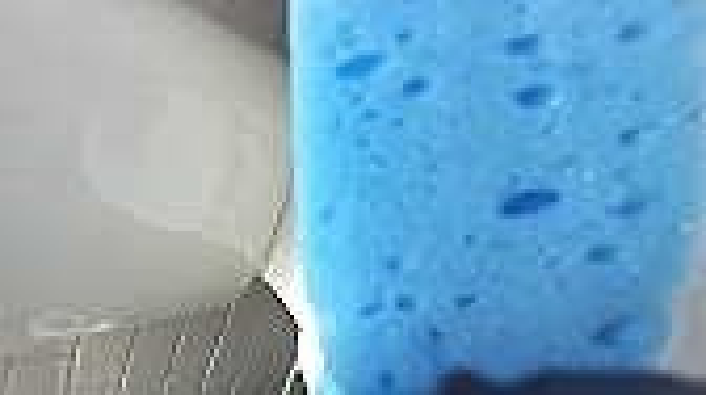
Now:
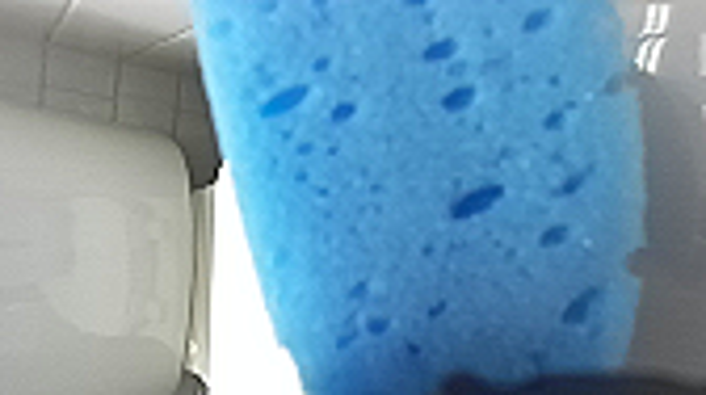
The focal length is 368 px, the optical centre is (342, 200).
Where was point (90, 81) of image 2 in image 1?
out of view
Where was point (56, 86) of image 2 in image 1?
out of view
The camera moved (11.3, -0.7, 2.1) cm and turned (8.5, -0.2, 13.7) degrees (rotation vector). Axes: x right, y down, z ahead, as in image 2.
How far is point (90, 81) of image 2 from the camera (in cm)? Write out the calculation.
In image 1: out of view, so can't triangulate
Estimated depth ≈ 49.2 cm
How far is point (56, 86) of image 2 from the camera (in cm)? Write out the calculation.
In image 1: out of view, so can't triangulate
Estimated depth ≈ 47.4 cm
